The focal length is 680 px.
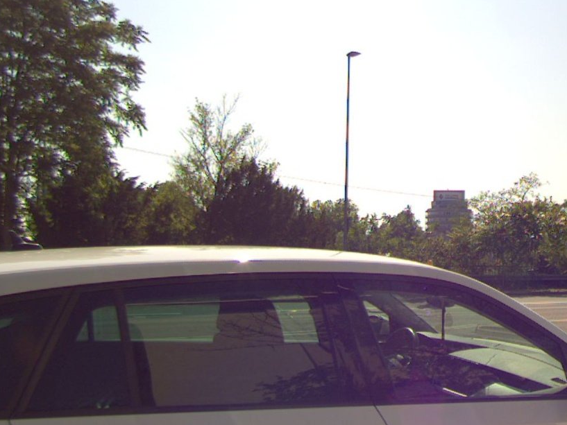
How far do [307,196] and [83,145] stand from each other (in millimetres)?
12337

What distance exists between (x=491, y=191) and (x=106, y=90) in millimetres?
25582

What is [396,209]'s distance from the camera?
32941 millimetres

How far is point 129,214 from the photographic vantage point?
3147 centimetres

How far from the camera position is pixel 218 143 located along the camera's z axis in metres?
32.2

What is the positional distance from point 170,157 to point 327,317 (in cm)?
3338

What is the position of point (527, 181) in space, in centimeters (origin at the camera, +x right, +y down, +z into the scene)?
(1625, -209, 4395)

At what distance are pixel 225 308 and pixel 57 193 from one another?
30.7 m

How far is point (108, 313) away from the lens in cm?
198

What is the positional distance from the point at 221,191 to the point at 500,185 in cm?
2041

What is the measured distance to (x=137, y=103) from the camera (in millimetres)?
29445

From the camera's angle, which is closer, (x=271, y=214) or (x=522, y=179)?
(x=271, y=214)

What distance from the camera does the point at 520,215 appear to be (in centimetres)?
3527

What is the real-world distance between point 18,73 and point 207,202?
9.40 meters

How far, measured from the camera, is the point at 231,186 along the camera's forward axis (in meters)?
33.3

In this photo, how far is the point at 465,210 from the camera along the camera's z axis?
146 feet

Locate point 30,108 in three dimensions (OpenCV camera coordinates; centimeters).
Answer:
(-890, -356, 2730)

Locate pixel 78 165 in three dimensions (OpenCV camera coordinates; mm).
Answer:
(-7831, -1724, 29267)

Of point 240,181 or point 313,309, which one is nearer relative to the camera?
point 313,309

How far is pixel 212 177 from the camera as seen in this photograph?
33.4 metres

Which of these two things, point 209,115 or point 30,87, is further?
point 209,115

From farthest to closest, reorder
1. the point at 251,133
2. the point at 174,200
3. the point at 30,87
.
the point at 251,133
the point at 174,200
the point at 30,87

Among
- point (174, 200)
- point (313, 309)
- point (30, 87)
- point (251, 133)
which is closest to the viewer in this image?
point (313, 309)
